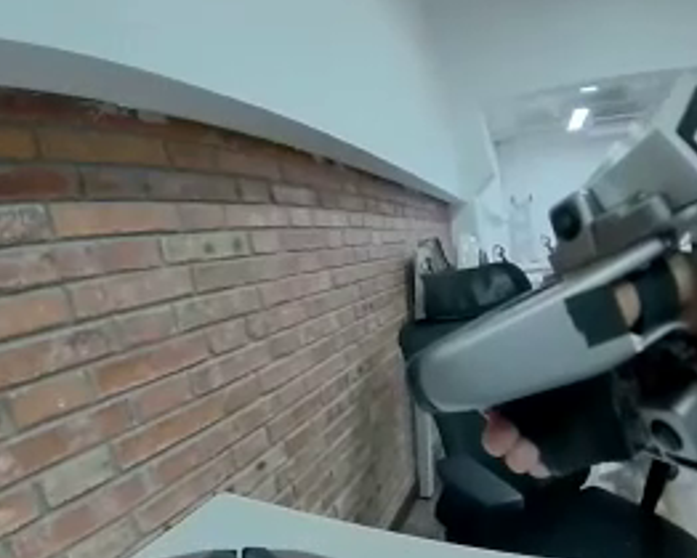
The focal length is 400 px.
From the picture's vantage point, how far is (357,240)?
134.8 cm

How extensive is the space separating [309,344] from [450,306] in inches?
18.25

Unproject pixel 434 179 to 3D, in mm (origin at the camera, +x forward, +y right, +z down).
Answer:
(2002, 419, -480)

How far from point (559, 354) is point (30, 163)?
0.583 meters

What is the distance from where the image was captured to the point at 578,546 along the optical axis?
0.793 m

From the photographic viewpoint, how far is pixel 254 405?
0.751 m

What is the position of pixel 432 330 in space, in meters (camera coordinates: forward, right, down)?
(1.164, 0.241, 0.143)

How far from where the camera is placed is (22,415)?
350mm

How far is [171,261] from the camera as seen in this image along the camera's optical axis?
620 millimetres

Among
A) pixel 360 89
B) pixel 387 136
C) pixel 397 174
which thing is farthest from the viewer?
pixel 397 174

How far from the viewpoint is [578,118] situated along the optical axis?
6.069 metres

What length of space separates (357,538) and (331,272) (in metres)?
0.761

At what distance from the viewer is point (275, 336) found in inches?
33.68

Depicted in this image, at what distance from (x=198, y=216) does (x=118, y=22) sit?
34.7 centimetres

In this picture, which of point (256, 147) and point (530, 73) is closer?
point (256, 147)

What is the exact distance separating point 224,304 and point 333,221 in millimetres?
563

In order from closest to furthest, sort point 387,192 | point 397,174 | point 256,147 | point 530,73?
point 256,147 → point 397,174 → point 387,192 → point 530,73

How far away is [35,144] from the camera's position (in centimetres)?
42.8

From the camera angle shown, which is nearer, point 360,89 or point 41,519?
point 41,519

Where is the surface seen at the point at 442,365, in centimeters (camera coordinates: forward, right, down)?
(14.4, 3.4, 3.0)

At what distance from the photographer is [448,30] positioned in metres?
2.874

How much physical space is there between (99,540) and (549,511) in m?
1.079

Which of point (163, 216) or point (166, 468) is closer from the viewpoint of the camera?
point (166, 468)
